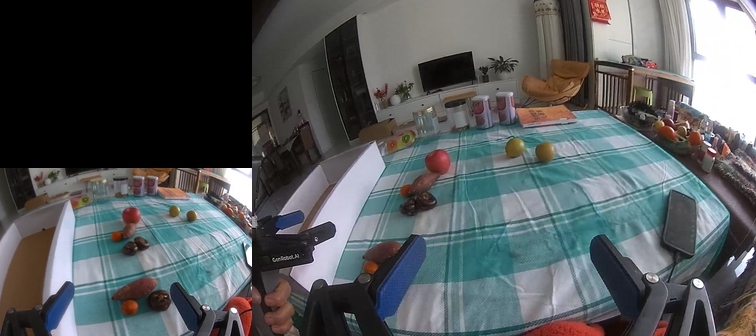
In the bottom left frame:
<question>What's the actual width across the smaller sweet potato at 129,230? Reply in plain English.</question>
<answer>The width of the smaller sweet potato at 129,230 is 3.9cm.</answer>
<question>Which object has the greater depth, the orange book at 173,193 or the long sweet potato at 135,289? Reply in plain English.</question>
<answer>Of the orange book at 173,193 and the long sweet potato at 135,289, the camera is farther from the orange book.</answer>
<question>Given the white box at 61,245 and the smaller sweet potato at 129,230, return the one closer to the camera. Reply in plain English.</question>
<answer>In the comparison between the white box at 61,245 and the smaller sweet potato at 129,230, the closer to the camera is the white box.</answer>
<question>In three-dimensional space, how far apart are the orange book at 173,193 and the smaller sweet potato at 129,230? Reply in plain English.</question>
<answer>The 3D distance between the orange book at 173,193 and the smaller sweet potato at 129,230 comes to 50.4cm.</answer>
